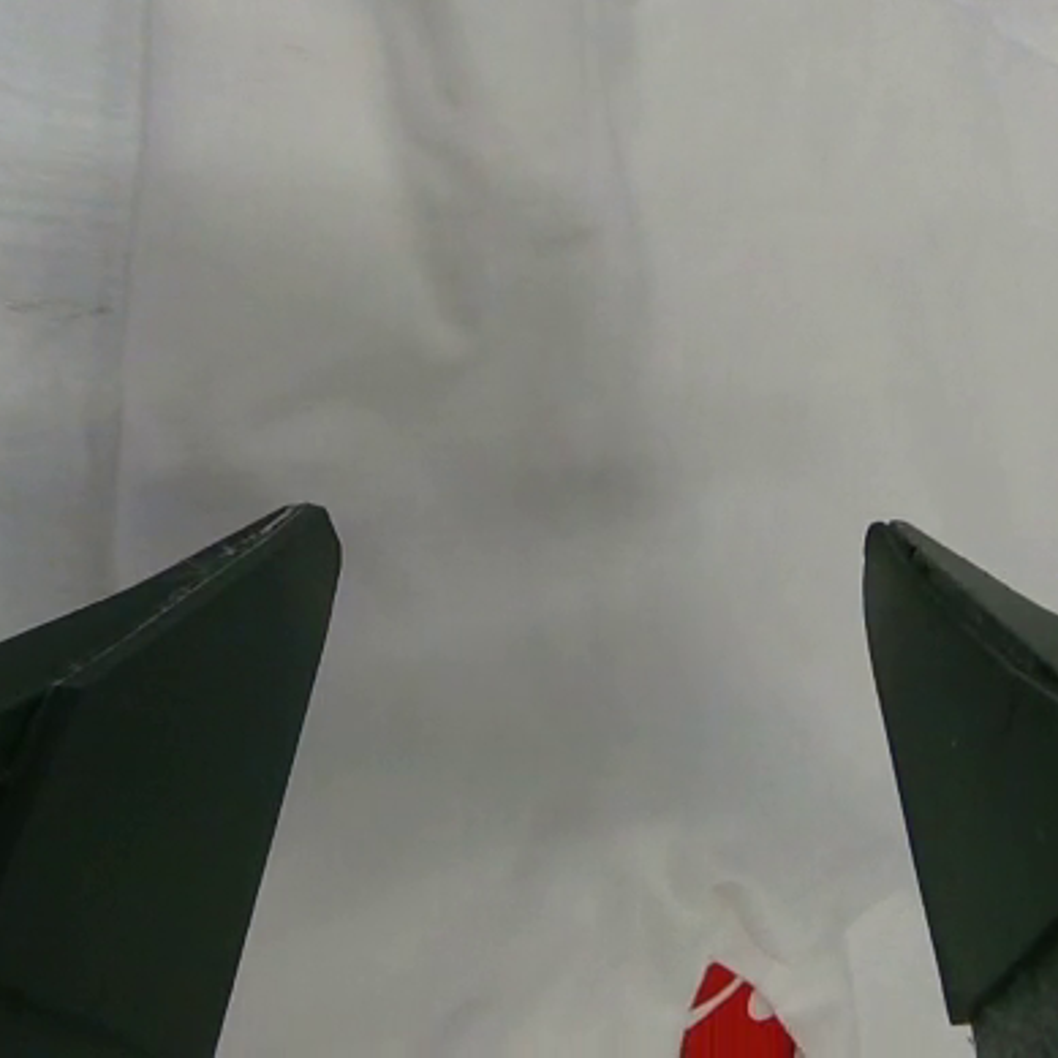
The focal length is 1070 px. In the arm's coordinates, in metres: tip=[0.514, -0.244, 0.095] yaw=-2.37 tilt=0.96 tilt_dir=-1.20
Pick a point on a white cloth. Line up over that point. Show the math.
White cloth: at (626, 229)
Going straight down, the gripper lands at: (433, 491)
Gap right in the image: about 0.041 m
Gap up in the image: about 0.055 m
Image right, in the arm's axes = (cos(yaw), sin(yaw)) = (cos(-2.37), sin(-2.37)) = (-0.717, -0.697)
Image up, in the arm's axes = (-sin(yaw), cos(yaw)) = (0.697, -0.717)
Move = gap right * image right + gap up * image up = 0.041 * (-0.717, -0.697) + 0.055 * (0.697, -0.717) = (0.009, -0.068) m
Target = tip + move = (0.514, -0.244) + (0.009, -0.068) = (0.523, -0.312) m
Distance to move = sqrt(0.009^2 + (-0.068)^2) = 0.069 m
Lined up to begin with (within 0.02 m)? 0.069 >= 0.02, so no
